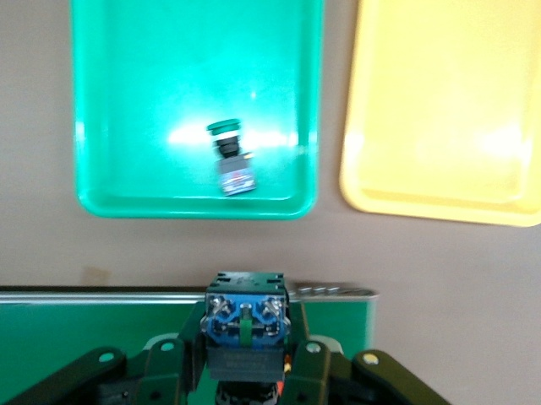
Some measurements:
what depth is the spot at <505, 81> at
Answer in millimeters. 390 millimeters
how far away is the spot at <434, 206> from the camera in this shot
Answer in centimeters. 37.3 centimeters
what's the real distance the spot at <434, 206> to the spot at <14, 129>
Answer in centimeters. 46.9 centimeters
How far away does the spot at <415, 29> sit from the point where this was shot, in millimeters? 375 millimeters
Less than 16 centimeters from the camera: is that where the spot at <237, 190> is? no
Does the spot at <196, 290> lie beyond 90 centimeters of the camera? no
